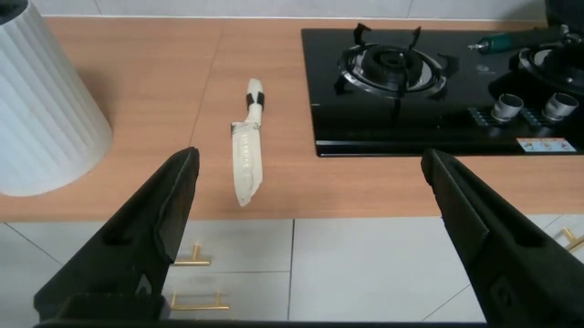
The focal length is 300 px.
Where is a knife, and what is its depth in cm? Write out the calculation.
Location: (248, 173)
Opposite edges: (231, 142), (259, 142)
Size in the image = 259 - 231 = 28 px
Actual size ≈ 4.1 cm
Depth = focal length * actual size / size in the image = 300 * 4.1 / 28 = 43.9 cm
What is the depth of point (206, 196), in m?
0.40
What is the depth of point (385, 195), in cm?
41.8
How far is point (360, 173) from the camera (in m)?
0.44
